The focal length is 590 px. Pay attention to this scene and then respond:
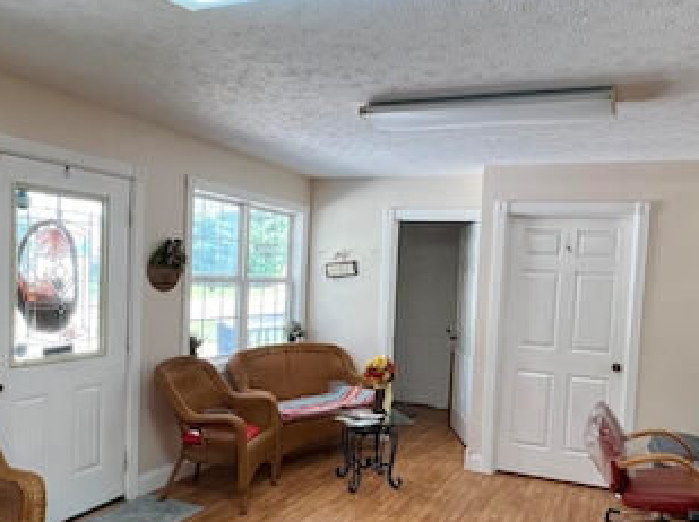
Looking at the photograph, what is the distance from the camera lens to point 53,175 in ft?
10.5

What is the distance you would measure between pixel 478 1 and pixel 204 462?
307 cm

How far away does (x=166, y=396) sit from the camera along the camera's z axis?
3.71 m

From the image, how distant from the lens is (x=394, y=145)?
12.7 ft

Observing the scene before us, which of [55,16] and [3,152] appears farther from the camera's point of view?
[3,152]

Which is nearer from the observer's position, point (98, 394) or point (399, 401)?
point (98, 394)

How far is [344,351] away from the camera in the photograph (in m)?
5.16

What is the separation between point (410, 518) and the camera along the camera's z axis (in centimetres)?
340

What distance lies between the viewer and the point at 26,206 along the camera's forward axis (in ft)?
10.2

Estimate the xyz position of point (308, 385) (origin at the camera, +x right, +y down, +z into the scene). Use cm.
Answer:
(-32, 105, 488)

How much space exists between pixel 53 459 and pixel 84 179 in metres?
1.51

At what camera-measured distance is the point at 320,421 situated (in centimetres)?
434

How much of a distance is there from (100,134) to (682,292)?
3731 millimetres

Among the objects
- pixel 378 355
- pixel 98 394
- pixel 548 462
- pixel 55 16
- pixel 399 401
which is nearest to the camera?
pixel 55 16

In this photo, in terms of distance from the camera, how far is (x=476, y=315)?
14.4 ft

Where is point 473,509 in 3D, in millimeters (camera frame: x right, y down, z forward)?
(792, 1573, 3554)

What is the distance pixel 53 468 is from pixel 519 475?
303 centimetres

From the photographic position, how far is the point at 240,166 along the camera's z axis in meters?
4.53

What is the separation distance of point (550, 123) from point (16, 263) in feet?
9.18

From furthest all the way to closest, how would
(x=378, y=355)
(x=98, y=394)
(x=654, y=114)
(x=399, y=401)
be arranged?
(x=399, y=401) > (x=378, y=355) > (x=98, y=394) > (x=654, y=114)

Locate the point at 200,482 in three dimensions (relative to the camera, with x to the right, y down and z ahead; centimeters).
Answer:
(-99, 150, 395)

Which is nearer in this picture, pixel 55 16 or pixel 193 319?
pixel 55 16

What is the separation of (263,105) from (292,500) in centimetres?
238
